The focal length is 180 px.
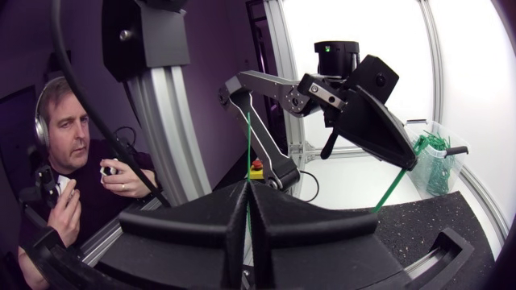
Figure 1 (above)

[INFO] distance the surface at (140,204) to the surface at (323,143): 0.777 m
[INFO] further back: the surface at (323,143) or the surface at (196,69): the surface at (196,69)
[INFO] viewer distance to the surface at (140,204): 0.501 m
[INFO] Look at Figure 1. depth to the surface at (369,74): 0.162 m
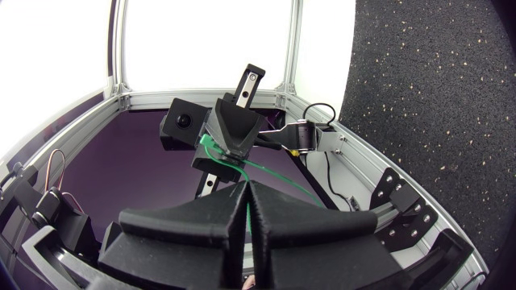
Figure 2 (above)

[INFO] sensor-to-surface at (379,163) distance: 0.313 m
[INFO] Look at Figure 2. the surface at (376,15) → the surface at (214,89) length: 0.647 m
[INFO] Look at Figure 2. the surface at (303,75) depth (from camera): 0.691 m
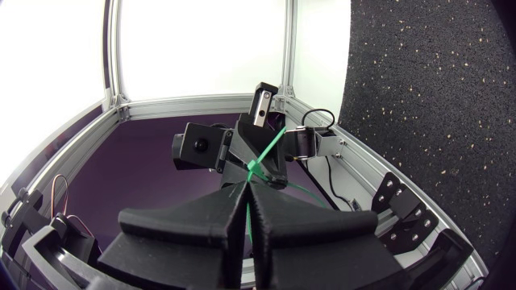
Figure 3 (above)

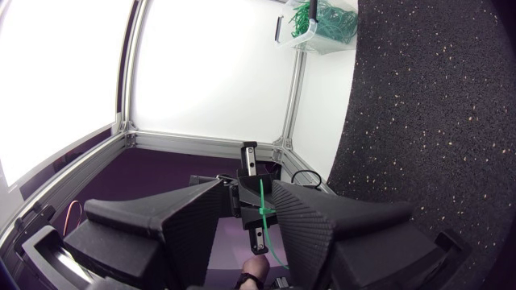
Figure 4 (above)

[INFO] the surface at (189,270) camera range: 0.065 m
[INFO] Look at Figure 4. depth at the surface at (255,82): 0.787 m
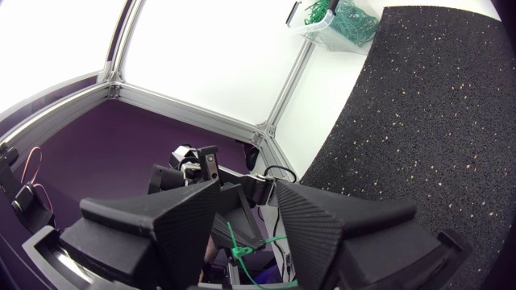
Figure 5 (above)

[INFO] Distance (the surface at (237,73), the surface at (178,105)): 0.278 m
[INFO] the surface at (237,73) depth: 0.738 m
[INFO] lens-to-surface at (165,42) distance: 0.629 m
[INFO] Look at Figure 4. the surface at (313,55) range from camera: 0.688 m
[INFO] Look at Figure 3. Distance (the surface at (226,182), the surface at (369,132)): 0.363 m
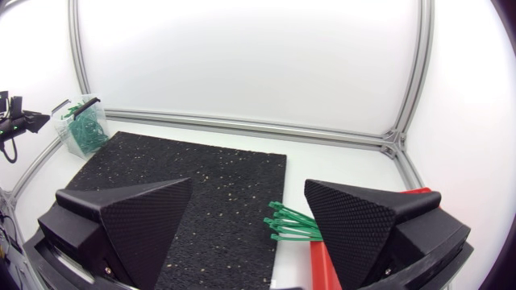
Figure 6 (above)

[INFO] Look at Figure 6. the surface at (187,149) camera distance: 0.481 m
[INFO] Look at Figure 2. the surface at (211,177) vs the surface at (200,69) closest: the surface at (211,177)
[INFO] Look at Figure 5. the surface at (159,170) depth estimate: 0.262 m
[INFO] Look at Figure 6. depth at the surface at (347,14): 0.342 m
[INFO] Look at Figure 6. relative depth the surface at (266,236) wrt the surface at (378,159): -0.172 m
